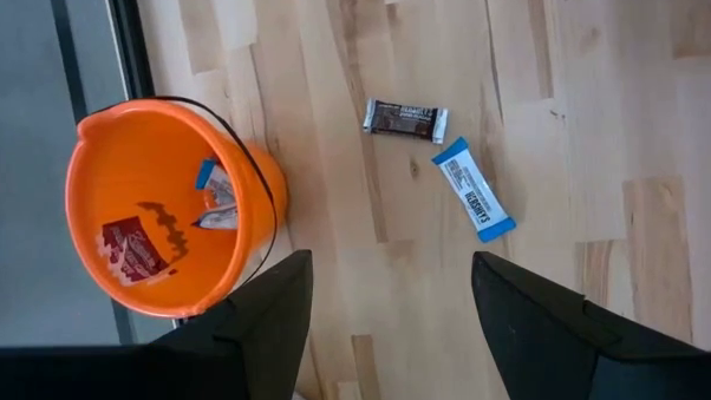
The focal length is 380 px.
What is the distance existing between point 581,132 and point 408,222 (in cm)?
16.9

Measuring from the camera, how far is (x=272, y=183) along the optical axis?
14.03 inches

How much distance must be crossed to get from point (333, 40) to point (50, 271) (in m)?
1.920

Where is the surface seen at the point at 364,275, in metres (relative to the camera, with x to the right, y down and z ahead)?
(0.009, 0.077, 0.391)

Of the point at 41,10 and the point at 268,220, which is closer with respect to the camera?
the point at 268,220

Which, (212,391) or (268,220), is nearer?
(212,391)

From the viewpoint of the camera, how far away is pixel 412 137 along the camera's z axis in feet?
1.158

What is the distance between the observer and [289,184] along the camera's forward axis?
15.79 inches

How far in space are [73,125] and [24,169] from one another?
347 millimetres

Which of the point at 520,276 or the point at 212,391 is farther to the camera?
the point at 520,276

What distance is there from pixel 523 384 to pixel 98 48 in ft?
5.960

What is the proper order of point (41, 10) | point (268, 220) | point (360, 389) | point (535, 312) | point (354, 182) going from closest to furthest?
point (535, 312) → point (268, 220) → point (354, 182) → point (360, 389) → point (41, 10)

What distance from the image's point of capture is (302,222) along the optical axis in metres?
0.402

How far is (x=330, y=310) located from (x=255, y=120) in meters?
0.216

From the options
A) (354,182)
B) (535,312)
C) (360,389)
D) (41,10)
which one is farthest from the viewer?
(41,10)

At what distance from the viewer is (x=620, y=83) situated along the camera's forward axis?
0.309 metres

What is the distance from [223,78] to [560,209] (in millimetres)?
356

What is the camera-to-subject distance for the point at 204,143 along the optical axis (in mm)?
368

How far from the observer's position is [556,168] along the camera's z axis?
0.330 metres

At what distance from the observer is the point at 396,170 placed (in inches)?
14.50

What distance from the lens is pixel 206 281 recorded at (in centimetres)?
33.4

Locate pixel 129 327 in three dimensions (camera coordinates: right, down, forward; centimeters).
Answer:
(-95.1, 53.6, 160.2)

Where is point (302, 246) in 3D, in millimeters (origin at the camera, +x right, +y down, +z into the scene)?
(-55, 49, 406)
